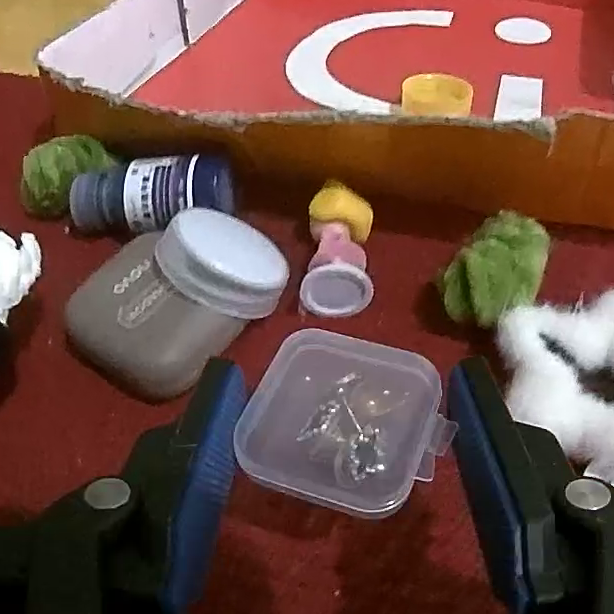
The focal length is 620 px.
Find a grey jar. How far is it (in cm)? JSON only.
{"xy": [168, 316], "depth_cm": 16.1}
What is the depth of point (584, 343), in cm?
15.5
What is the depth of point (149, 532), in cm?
6.8
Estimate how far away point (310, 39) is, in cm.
33.0
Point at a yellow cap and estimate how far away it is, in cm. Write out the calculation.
Position in the image: (438, 96)
Edges: (401, 96), (473, 96)
Size in pixels = 473 - 401 = 72 px
Real size ~ 3.1 cm
Depth = focal length * real size / size in pixels = 620 * 3.1 / 72 = 26.7 cm
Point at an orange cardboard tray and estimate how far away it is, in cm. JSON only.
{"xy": [548, 171], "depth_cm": 18.5}
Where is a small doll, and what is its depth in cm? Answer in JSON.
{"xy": [340, 241], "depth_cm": 18.5}
